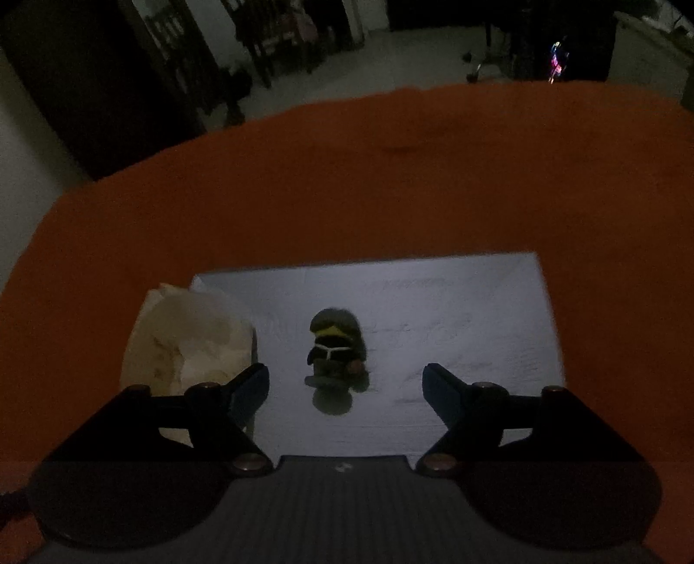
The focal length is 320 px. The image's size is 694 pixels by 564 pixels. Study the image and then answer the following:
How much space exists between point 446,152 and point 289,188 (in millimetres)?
227

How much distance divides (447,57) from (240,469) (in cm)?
221.4

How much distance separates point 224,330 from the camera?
28.3 cm

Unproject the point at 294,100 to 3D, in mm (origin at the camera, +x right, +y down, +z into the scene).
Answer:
(-343, -1169, 1709)

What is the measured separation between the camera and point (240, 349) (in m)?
0.279

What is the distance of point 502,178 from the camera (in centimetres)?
36.3

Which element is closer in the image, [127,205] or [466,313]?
[466,313]

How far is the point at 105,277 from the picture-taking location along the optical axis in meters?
0.454

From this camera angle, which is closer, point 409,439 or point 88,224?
point 409,439

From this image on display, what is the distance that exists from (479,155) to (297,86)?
1.939m

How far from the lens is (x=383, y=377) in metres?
0.242

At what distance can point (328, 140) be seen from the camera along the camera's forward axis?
1.590 feet

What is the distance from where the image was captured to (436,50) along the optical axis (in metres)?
1.658

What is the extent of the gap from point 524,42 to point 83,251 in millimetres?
1829

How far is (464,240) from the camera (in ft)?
1.083

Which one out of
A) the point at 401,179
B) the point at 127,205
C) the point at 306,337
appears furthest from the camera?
the point at 127,205

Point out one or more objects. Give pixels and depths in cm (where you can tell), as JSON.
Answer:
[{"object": "pack", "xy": [187, 342], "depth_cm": 26.6}, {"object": "figurine", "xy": [336, 352]}, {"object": "board", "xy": [456, 303], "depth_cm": 25.8}]

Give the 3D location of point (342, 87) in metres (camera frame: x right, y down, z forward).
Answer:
(-0.052, -1.213, 1.647)
